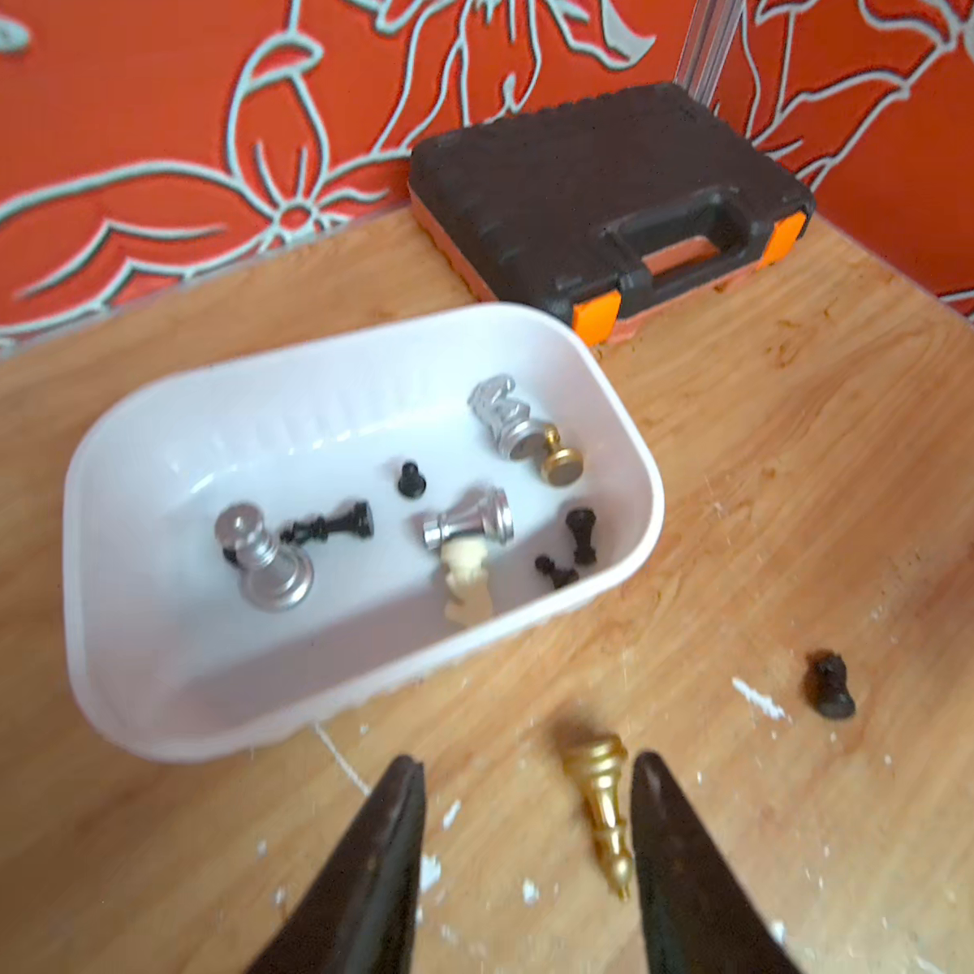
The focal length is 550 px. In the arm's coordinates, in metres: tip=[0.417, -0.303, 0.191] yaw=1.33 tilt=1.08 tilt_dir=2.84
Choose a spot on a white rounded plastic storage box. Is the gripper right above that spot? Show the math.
White rounded plastic storage box: pixel (290, 431)
Going straight down, the gripper lands at: (481, 837)
Offset right in the image: about -0.114 m
Offset up in the image: about 0.178 m
Image right, in the arm's axes = (cos(yaw), sin(yaw)) = (cos(1.33), sin(1.33)) = (0.238, 0.971)
Image up, in the arm's axes = (-sin(yaw), cos(yaw)) = (-0.971, 0.238)
Move = offset right * image right + offset up * image up = -0.114 * (0.238, 0.971) + 0.178 * (-0.971, 0.238) = (-0.200, -0.068) m
Target = tip + move = (0.417, -0.303) + (-0.200, -0.068) = (0.217, -0.371) m
Length of the move = sqrt((-0.200)^2 + (-0.068)^2) = 0.211 m
Lined up (within 0.02 m)? 0.211 >= 0.02, so no
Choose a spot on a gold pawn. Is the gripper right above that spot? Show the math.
Gold pawn: pixel (599, 759)
Going straight down, the gripper lands at: (481, 837)
Offset right in the image: about 0.048 m
Offset up in the image: about 0.025 m
Image right, in the arm's axes = (cos(yaw), sin(yaw)) = (cos(1.33), sin(1.33)) = (0.238, 0.971)
Image up, in the arm's axes = (-sin(yaw), cos(yaw)) = (-0.971, 0.238)
Move = offset right * image right + offset up * image up = 0.048 * (0.238, 0.971) + 0.025 * (-0.971, 0.238) = (-0.013, 0.053) m
Target = tip + move = (0.417, -0.303) + (-0.013, 0.053) = (0.404, -0.250) m
Length of the move = sqrt((-0.013)^2 + 0.053^2) = 0.055 m
Lined up (within 0.02 m)? 0.055 >= 0.02, so no
